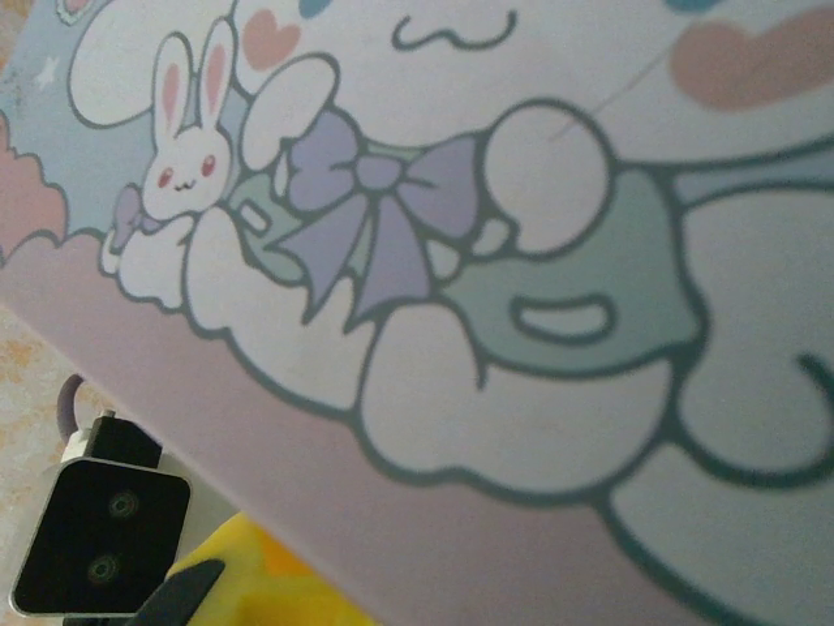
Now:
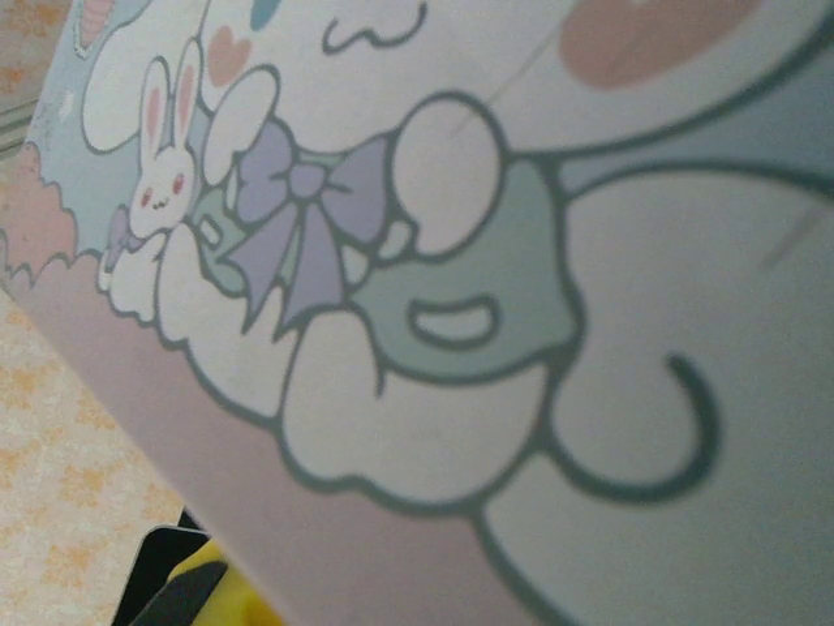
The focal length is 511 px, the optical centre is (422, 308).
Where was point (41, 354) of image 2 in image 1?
out of view
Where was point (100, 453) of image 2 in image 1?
out of view
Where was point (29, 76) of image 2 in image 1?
out of view
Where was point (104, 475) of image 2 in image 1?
out of view
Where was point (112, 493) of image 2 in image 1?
out of view
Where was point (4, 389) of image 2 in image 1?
out of view
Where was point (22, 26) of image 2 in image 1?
out of view
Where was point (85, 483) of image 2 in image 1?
out of view
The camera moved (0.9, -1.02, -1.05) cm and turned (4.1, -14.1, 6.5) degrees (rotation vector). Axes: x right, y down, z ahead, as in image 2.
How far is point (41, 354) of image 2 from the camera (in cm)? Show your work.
Same point in image 1: out of view, so can't triangulate
Estimated depth: about 60.4 cm
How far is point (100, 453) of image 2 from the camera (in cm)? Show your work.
Same point in image 1: out of view, so can't triangulate
Estimated depth: about 61.6 cm
